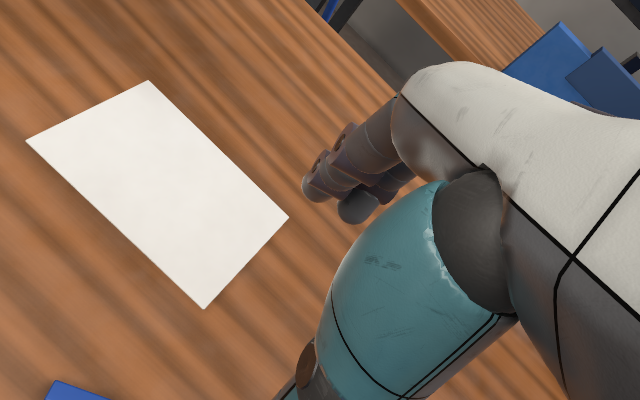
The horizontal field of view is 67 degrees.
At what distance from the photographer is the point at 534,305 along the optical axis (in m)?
0.081

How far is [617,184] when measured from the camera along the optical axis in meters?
0.074

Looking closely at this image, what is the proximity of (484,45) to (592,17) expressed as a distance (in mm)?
958

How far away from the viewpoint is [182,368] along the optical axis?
479mm

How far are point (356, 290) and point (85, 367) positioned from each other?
0.417m

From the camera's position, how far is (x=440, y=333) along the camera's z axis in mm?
98

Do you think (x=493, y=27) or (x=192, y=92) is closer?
(x=192, y=92)

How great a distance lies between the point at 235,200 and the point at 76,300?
21.9 centimetres

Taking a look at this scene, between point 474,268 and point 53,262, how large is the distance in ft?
1.550

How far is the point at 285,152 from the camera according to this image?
70.4cm

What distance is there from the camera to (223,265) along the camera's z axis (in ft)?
1.825

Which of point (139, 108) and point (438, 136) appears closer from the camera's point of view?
point (438, 136)

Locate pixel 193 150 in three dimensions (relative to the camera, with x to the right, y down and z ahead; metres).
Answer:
(-0.162, -0.063, 0.614)

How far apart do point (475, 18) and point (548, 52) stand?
10.87 inches

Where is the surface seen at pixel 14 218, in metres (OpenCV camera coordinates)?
(-0.296, 0.018, 0.465)

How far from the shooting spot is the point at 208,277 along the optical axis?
21.22 inches

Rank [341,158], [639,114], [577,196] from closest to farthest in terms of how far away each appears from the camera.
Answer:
[577,196], [341,158], [639,114]

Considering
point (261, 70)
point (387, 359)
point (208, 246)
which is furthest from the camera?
point (261, 70)

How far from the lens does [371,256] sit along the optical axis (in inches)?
4.14

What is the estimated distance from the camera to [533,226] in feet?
0.268

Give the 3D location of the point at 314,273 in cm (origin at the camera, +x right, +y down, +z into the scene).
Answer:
(-0.7, 9.6, 62.4)

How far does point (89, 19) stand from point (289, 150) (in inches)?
12.45

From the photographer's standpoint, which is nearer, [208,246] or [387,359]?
[387,359]
